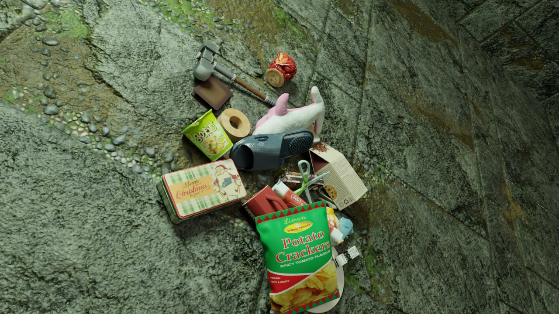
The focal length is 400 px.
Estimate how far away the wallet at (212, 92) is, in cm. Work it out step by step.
Edges: (200, 82), (224, 104)
Physical size ~ 9.2 cm
Size in the image = sqrt((224 - 200)**2 + (104 - 82)**2) = 33 px
Depth = focal length * physical size / size in the image = 400 * 9.2 / 33 = 111.5 cm
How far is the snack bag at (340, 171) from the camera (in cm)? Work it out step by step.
Edges: (314, 145), (354, 202)
Physical size ~ 21.6 cm
Size in the image = sqrt((354 - 314)**2 + (202 - 145)**2) = 70 px
Depth = focal length * physical size / size in the image = 400 * 21.6 / 70 = 123.4 cm
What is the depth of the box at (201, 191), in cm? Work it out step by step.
Edges: (163, 202), (239, 175)
Physical size ~ 19.6 cm
Size in the image = sqrt((239 - 163)**2 + (202 - 175)**2) = 81 px
Depth = focal length * physical size / size in the image = 400 * 19.6 / 81 = 96.8 cm
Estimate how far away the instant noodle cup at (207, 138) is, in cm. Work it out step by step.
Edges: (195, 120), (223, 155)
Physical size ~ 11.3 cm
Size in the image = sqrt((223 - 195)**2 + (155 - 120)**2) = 45 px
Depth = focal length * physical size / size in the image = 400 * 11.3 / 45 = 100.4 cm
